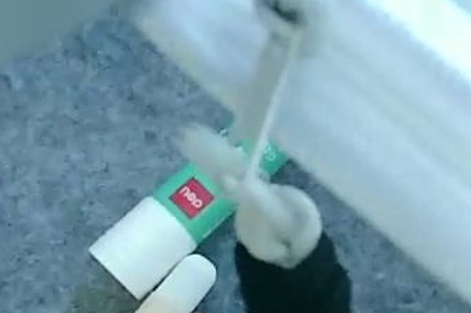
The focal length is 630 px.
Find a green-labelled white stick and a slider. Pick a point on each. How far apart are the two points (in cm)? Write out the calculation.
Green-labelled white stick: at (173, 224), depth ~ 16.3 cm
Slider: at (279, 9), depth ~ 7.8 cm
Gap across the image ~ 4.4 cm
Depth gap = 16.3 - 7.8 = 8.5 cm
Straight-line distance = sqrt(gap across the image**2 + depth gap**2) = sqrt(4.4**2 + 8.5**2) = 9.6 cm
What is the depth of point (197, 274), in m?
0.17
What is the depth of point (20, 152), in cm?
19.3
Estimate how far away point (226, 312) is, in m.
0.17
